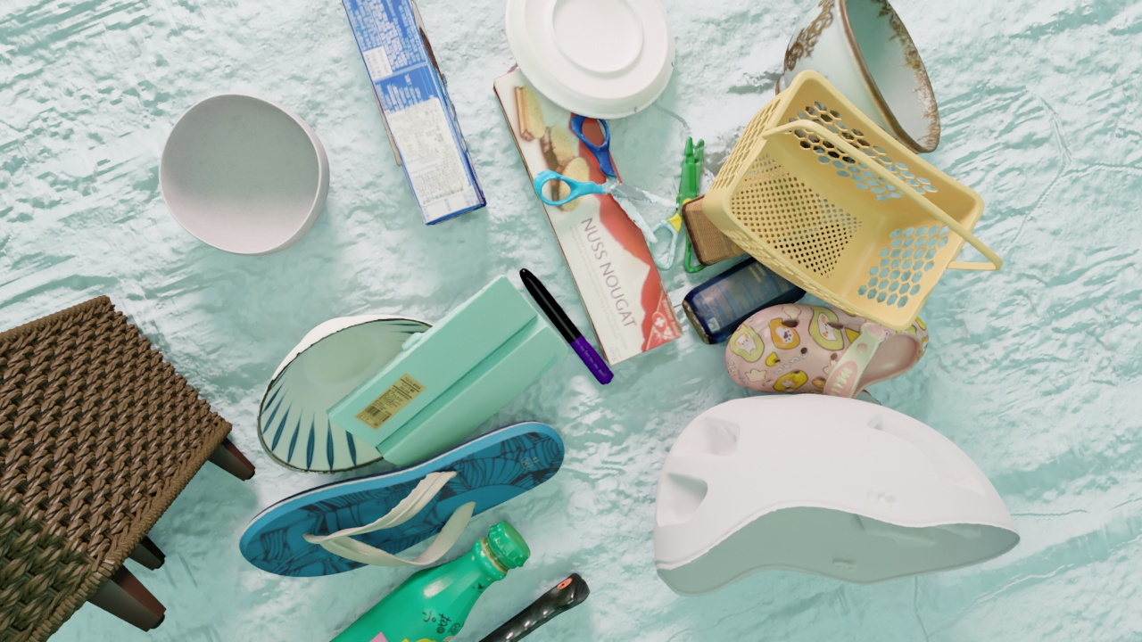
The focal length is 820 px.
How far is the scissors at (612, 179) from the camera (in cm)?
70.3
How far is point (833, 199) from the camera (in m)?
0.555
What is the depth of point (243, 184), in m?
0.667
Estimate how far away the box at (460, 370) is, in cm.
70.8
